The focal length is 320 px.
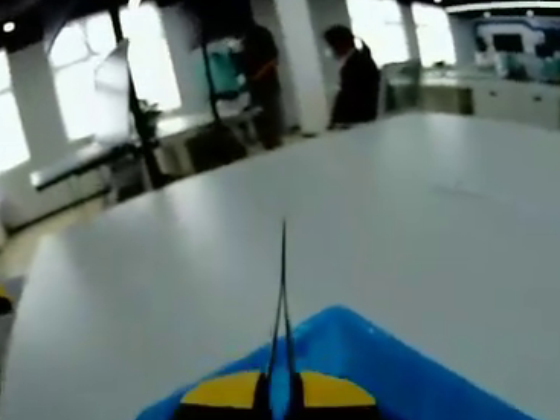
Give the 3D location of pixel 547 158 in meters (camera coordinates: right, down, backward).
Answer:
(0.506, -0.100, -0.452)

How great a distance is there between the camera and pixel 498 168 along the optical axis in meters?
0.444

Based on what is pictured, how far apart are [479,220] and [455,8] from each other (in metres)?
6.053

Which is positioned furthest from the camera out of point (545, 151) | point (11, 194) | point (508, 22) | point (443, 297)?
point (508, 22)

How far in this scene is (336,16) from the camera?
10.652 ft

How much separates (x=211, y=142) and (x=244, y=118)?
1.464 feet

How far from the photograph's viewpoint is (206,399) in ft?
0.255

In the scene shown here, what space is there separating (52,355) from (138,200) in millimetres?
441

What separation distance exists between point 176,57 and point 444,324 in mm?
4045

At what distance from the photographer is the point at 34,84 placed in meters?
2.687

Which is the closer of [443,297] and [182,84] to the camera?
[443,297]

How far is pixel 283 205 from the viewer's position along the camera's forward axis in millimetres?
460

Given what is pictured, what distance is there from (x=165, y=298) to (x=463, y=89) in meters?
2.921

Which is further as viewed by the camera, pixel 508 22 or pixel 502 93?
pixel 508 22

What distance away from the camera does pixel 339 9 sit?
128.01 inches

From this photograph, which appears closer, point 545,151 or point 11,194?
point 545,151

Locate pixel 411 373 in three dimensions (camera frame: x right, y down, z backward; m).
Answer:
(0.061, 0.075, -0.127)

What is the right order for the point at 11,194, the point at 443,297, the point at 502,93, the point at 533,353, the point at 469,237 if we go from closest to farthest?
the point at 533,353, the point at 443,297, the point at 469,237, the point at 502,93, the point at 11,194

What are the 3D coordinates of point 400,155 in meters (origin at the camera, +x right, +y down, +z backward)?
(0.234, -0.107, -0.591)

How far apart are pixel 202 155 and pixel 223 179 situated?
6.176 feet

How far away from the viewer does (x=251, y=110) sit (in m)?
2.025

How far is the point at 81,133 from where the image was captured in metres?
3.130

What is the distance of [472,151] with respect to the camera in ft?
1.787
